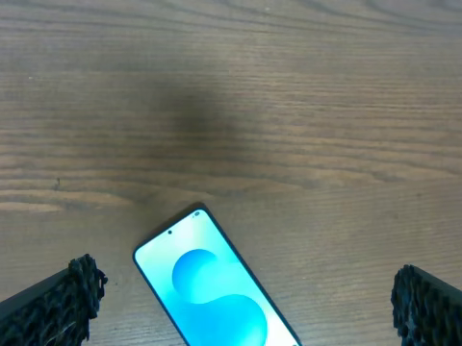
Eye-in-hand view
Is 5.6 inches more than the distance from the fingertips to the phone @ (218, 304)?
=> no
